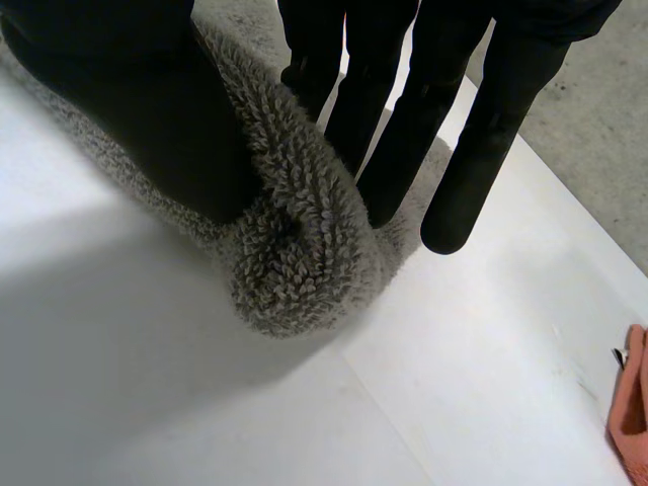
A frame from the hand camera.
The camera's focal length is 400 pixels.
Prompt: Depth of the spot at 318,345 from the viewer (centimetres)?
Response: I'd estimate 15.6 cm.

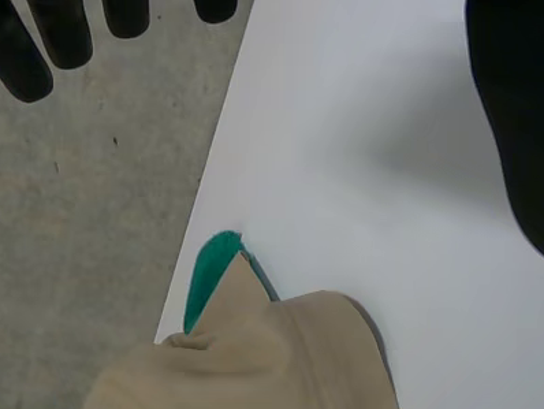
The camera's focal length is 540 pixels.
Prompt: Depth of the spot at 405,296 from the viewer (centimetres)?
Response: I'd estimate 23.6 cm.

